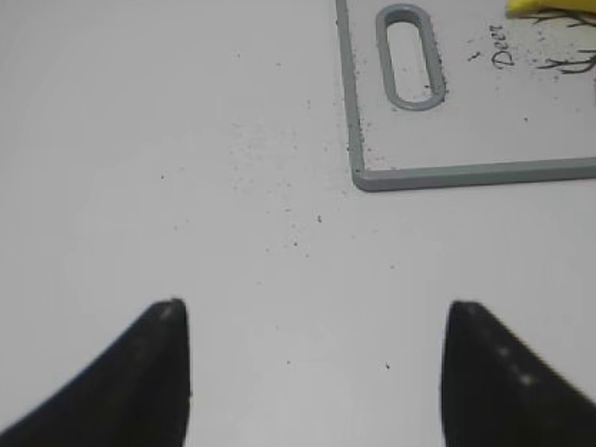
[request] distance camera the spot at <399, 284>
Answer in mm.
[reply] 383 mm
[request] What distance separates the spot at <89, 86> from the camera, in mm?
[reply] 491 mm
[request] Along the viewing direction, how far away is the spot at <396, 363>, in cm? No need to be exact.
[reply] 36 cm
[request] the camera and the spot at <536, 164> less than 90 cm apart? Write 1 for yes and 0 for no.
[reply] 1
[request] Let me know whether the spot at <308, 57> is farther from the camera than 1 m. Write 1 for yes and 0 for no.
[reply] 0
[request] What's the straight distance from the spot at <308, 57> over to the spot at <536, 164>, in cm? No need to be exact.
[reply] 18 cm
